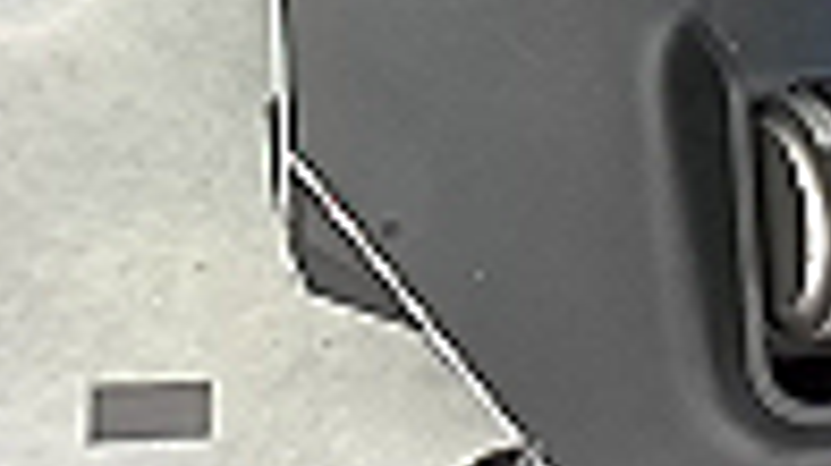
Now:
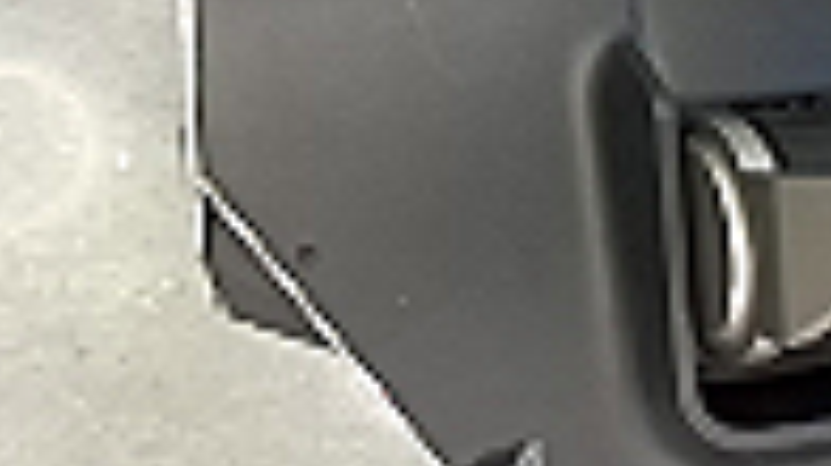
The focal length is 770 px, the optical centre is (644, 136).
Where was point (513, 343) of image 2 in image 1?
[587, 315]
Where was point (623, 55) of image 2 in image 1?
[692, 34]
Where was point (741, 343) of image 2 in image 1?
[817, 317]
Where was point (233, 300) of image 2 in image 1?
[311, 274]
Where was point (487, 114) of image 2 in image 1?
[560, 92]
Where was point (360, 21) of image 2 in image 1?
[438, 2]
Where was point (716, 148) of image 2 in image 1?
[791, 124]
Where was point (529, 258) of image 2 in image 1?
[603, 233]
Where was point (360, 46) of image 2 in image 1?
[438, 26]
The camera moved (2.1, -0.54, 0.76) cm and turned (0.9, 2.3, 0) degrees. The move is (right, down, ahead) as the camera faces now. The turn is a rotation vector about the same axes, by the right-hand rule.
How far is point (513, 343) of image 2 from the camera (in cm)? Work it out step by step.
In image 1: (587, 315)
Lens distortion: small
Corrected for the turn = (587, 315) rotated by (-0.9, -2.3, 0) degrees = (556, 329)
Shift in x = 556 - 513 = 43 px
Pixels from centre = 556 - 644 = -88 px
Depth = (focal length * move right - pixels from centre * move ahead) / shift = (770 * 2.1 - (-88) * 0.76) / 43 = (1617 - (-66.88)) / 43 = 1683.88 / 43 = 39.2 cm
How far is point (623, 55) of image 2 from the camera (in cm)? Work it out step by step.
In image 1: (692, 34)
Lens distortion: small
Corrected for the turn = (692, 34) rotated by (-0.9, -2.3, 0) degrees = (661, 46)
Shift in x = 661 - 623 = 38 px
Pixels from centre = 661 - 644 = 17 px
Depth = (focal length * move right - pixels from centre * move ahead) / shift = (770 * 2.1 - 17 * 0.76) / 38 = (1617 - 12.92) / 38 = 1604.08 / 38 = 42.2 cm
